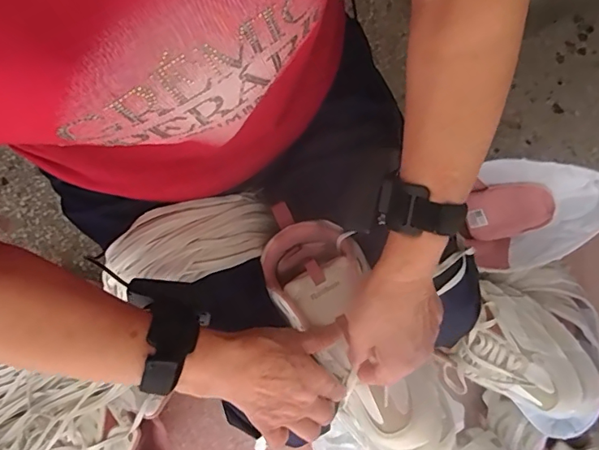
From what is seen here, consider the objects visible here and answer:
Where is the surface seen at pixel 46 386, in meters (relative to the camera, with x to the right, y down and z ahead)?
(-0.403, 0.257, 0.788)

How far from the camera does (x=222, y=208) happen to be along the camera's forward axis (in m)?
0.49

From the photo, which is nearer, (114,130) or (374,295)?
(114,130)

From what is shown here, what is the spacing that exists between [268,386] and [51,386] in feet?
1.82

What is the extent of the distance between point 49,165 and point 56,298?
0.15 metres

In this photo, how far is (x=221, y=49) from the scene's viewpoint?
0.804ft

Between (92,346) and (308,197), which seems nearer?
(92,346)

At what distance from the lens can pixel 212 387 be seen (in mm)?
378

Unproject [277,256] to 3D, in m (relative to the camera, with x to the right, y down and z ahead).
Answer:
(-0.022, 0.031, 0.498)

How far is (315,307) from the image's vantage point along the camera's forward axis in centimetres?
46.2

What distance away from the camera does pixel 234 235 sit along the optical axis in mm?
489

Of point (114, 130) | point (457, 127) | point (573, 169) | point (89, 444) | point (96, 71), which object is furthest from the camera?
point (89, 444)

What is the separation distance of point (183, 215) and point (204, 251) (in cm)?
4.0

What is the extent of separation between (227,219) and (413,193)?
21.2 centimetres

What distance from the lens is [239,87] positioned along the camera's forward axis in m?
0.28

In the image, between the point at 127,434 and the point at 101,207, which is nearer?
the point at 101,207

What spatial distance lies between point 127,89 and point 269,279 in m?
0.29

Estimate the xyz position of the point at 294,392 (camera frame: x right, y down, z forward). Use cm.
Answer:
(-0.4, 13.5, 40.0)

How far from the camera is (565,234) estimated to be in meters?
0.64

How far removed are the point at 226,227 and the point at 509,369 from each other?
0.42m

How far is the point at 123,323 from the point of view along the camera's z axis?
344 millimetres

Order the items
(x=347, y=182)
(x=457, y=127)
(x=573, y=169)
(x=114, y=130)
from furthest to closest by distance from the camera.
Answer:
1. (x=573, y=169)
2. (x=347, y=182)
3. (x=457, y=127)
4. (x=114, y=130)

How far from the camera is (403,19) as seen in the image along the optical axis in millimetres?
1043
